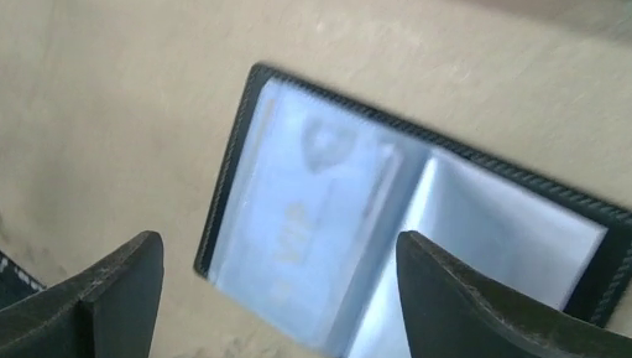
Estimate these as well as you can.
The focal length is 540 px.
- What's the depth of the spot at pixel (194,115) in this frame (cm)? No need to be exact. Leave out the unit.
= 25
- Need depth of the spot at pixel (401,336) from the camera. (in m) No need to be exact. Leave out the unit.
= 0.20
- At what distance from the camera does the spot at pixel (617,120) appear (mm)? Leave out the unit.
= 169
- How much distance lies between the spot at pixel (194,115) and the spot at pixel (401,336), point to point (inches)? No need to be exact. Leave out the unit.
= 5
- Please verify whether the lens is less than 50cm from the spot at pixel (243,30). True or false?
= true
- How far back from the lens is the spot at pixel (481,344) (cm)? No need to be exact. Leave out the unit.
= 9
